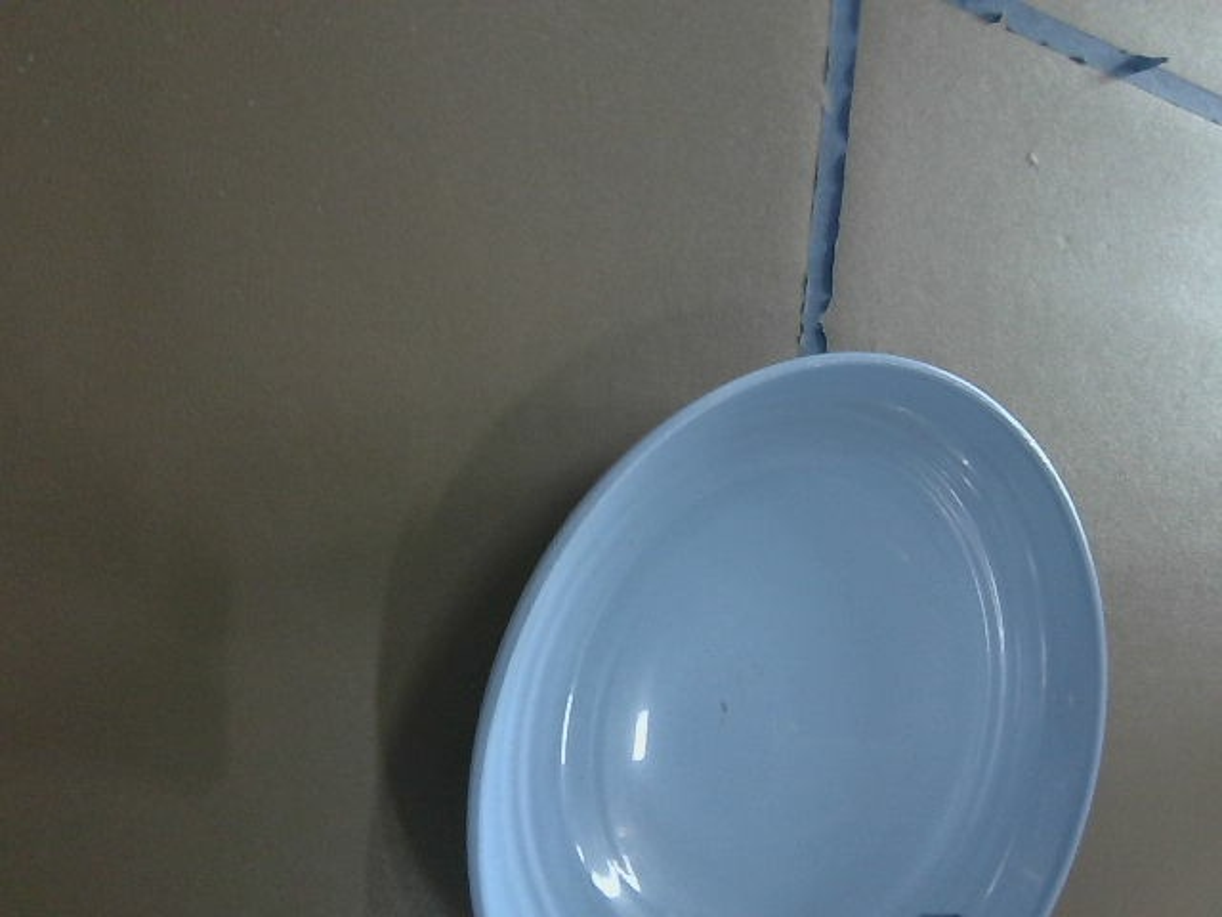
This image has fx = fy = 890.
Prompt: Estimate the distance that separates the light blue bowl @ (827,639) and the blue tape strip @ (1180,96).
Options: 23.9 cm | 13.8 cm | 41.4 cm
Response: 23.9 cm

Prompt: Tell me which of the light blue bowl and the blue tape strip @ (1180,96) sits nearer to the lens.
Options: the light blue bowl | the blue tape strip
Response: the light blue bowl

